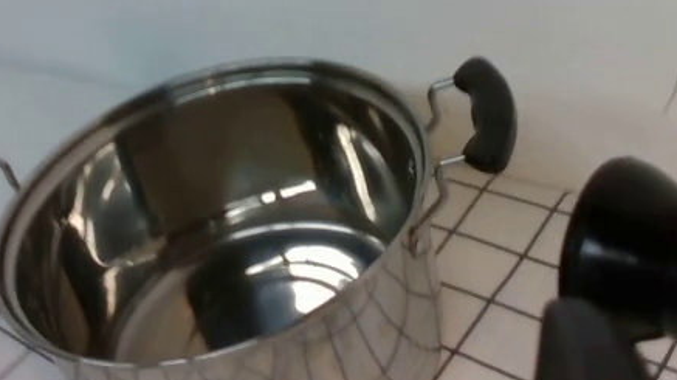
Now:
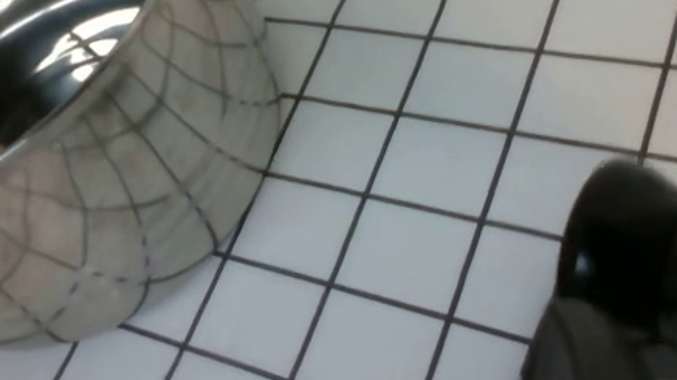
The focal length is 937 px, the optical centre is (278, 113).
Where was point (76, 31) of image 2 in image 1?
[286, 252]
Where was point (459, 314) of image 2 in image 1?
out of view
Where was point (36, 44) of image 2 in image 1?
[254, 252]
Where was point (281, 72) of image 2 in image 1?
[444, 327]
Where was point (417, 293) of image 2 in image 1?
out of view
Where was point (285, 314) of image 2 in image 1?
out of view
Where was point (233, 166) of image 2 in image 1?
out of view
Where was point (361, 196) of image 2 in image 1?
out of view
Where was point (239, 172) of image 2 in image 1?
out of view
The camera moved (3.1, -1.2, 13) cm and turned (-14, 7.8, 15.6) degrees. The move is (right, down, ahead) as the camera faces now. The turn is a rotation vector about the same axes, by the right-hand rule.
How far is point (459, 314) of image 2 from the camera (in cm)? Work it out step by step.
Same point in image 1: out of view, so can't triangulate
Estimated depth ≈ 34.3 cm
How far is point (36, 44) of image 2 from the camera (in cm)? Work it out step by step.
Same point in image 1: (254, 252)
Lens distortion: small
Without the rotation = (254, 252) rotated by (14, -7.8, -15.6) degrees = (134, 43)
Shift in x = 134 - 36 = 98 px
Pixels from centre = 134 - 278 = -144 px
Depth = (focal length * move right - pixels from centre * move ahead) / shift = (937 * 3.1 - (-144) * 13) / 98 = (2904.7 - (-1872)) / 98 = 4776.7 / 98 = 48.7 cm
